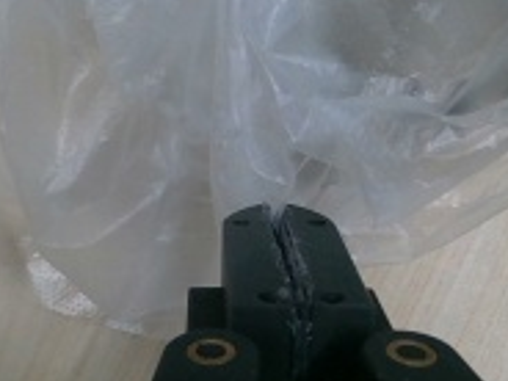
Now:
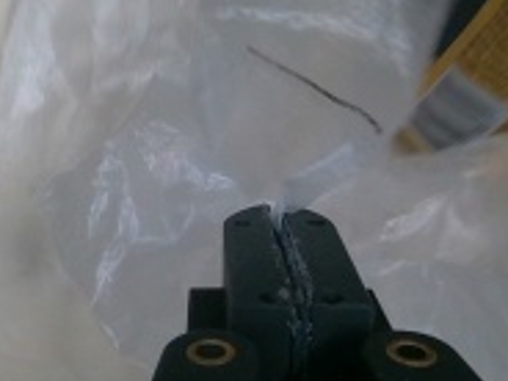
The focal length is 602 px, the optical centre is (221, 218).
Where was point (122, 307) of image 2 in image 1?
out of view
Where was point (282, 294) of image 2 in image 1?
on the gripper
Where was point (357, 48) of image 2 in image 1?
out of view
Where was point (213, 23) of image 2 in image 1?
out of view
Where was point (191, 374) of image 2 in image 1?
on the gripper
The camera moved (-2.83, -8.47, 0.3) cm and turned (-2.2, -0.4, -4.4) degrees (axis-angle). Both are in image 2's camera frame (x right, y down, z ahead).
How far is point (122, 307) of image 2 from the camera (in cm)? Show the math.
Match in image 1: out of view, so can't triangulate
Depth by eye ≈ 14.7 cm
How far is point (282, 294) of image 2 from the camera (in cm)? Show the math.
Match in image 1: it moves with the camera, so can't triangulate
Depth by eye ≈ 8.3 cm
